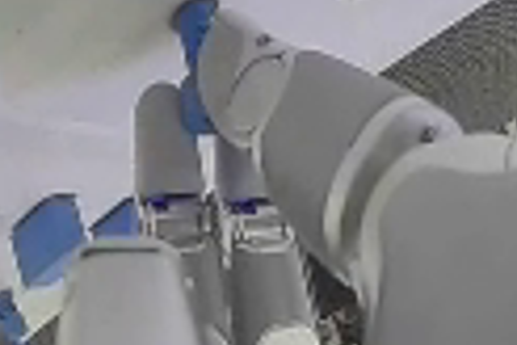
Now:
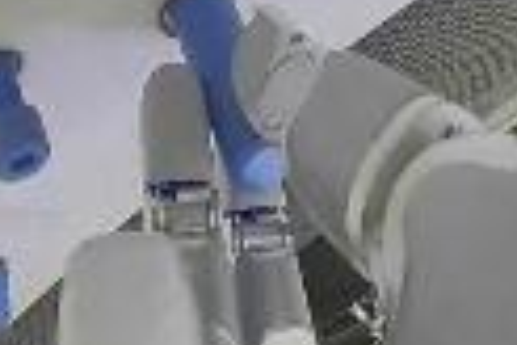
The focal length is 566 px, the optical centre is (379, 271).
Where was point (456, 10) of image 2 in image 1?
out of view
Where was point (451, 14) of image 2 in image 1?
out of view
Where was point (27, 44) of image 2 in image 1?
out of view
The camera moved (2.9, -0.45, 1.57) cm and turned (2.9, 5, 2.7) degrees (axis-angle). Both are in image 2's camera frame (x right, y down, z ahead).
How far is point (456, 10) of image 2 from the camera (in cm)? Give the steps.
Same point in image 1: out of view, so can't triangulate
Depth by eye ≈ 27.9 cm
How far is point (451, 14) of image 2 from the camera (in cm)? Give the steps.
Same point in image 1: out of view, so can't triangulate
Depth by eye ≈ 27.8 cm
